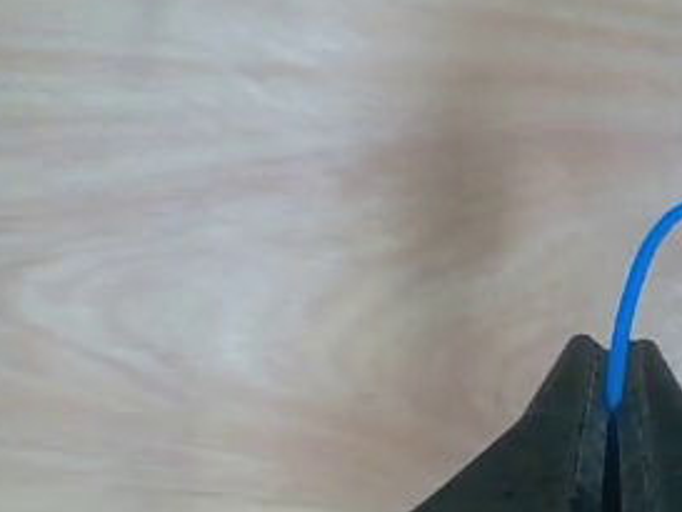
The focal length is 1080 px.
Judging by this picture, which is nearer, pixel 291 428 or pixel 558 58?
pixel 558 58

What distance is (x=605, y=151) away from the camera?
18.7 cm

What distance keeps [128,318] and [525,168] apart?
0.07 metres

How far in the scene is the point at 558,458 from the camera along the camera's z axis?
9.7cm

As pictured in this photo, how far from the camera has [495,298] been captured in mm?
196

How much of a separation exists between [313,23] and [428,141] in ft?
0.09

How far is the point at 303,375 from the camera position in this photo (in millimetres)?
203

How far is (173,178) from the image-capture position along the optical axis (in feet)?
0.64

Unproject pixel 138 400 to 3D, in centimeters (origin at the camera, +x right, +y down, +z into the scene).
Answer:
(-3.4, 2.6, 20.7)

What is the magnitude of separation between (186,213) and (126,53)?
0.03 m

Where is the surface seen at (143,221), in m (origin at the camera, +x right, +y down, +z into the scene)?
(-0.032, -0.006, 0.197)

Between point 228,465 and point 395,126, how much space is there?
70 mm

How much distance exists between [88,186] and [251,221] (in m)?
0.03

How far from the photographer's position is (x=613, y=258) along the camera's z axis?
0.629 ft

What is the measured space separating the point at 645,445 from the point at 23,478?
0.469ft

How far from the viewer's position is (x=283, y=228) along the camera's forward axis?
19.6cm

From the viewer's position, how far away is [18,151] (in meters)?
0.20

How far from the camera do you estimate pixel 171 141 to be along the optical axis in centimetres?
19.3

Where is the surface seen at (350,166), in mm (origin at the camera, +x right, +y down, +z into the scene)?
(2, -16, 191)
